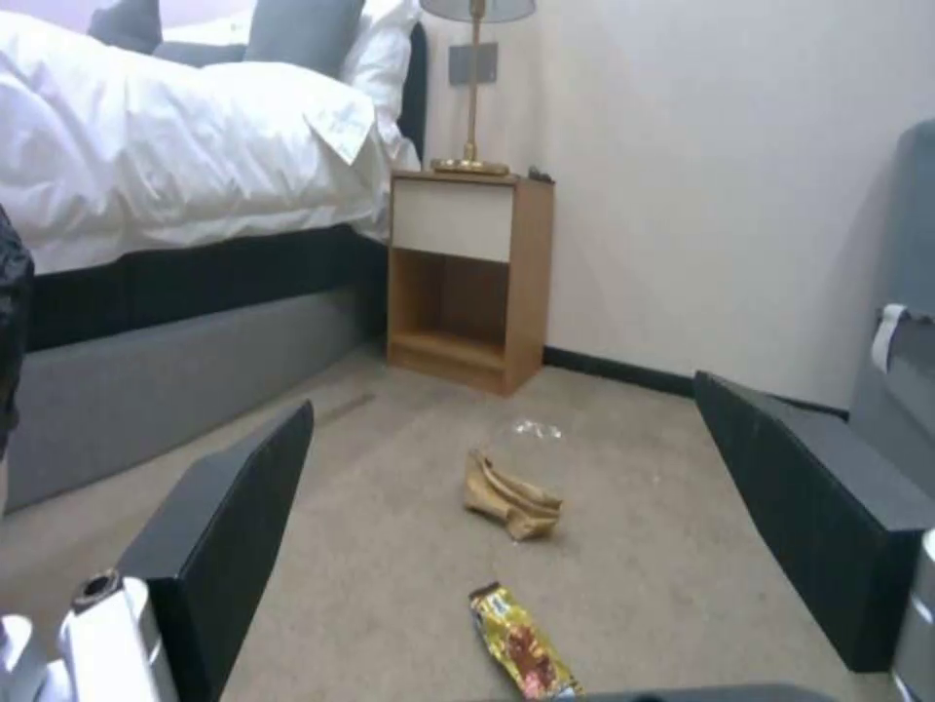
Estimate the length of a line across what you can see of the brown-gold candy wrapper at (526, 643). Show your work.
True size ≈ 6.2 cm
Edge pixels: (501, 664), (541, 632)
Size in pixels = √((541 - 501)² + (664 - 632)²) = 51 px
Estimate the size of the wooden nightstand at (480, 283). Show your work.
True size ≈ 48.6 cm
Edge pixels: (390, 280), (549, 287)
Size in pixels = √((549 - 390)² + (287 - 280)²) = 159 px
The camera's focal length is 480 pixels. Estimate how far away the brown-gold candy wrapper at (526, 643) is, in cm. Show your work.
Depth = focal length × true size / size in pixels = 480 × 6.2 / 51 = 58.4 cm
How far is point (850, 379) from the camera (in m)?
1.213
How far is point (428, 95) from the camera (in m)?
1.647
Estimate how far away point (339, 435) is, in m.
1.048
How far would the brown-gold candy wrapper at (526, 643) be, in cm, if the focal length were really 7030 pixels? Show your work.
Depth = focal length × true size / size in pixels = 7030 × 6.2 / 51 = 854.6 cm
